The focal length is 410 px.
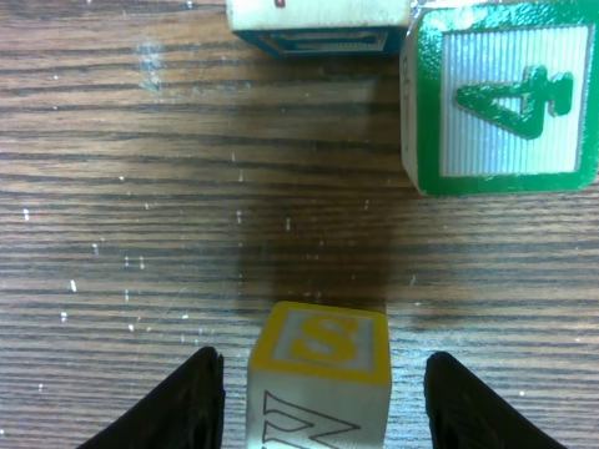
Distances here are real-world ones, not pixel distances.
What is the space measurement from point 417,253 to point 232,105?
59 mm

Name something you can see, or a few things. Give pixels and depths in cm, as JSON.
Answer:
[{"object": "white-and-blue cube", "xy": [318, 19], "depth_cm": 6.3}]

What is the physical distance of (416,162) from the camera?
6.7 centimetres

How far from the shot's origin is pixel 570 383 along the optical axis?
0.341 ft

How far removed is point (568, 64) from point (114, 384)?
139 millimetres

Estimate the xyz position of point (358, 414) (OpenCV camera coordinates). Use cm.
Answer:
(1.2, 3.8, 8.0)

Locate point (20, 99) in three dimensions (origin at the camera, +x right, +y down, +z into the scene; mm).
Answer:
(-70, -31, 107)

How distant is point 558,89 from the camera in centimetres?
6.0

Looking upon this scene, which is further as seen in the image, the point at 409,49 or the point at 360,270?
the point at 360,270

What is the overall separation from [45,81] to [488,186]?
4.17 inches

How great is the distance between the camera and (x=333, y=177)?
0.327 ft

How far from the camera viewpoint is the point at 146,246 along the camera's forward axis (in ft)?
0.37

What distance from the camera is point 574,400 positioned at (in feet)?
0.34

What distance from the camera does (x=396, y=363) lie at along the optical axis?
110 millimetres

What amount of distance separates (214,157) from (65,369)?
0.08 metres

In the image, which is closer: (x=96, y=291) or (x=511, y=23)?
(x=511, y=23)

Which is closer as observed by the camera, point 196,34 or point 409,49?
point 409,49

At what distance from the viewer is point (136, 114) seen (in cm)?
10.3
